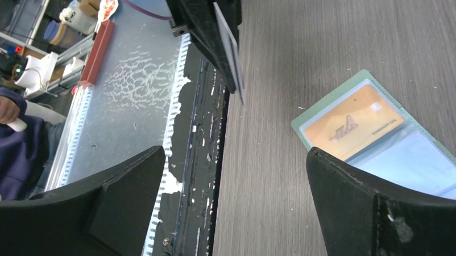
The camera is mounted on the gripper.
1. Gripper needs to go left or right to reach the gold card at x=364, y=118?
That's right.
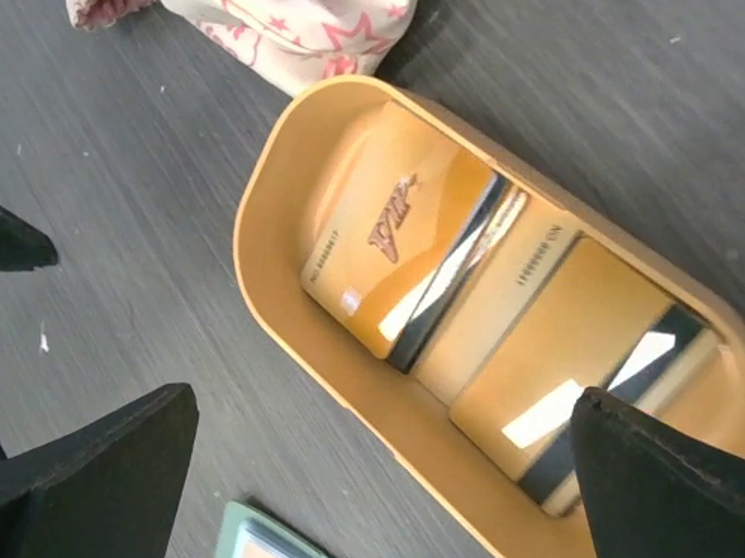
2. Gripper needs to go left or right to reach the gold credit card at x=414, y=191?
That's right.
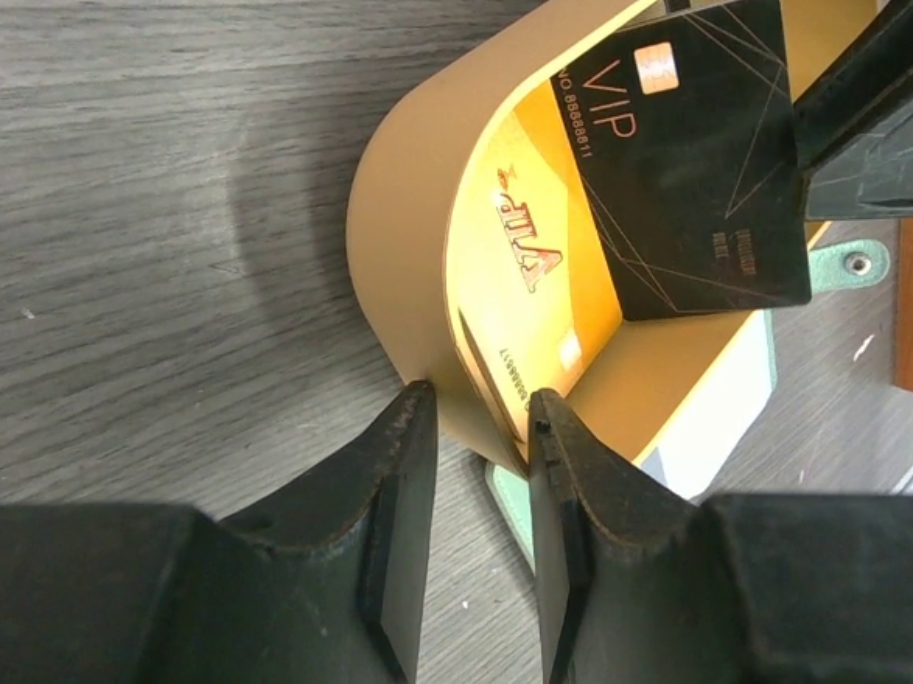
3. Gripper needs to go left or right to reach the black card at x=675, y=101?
That's right.
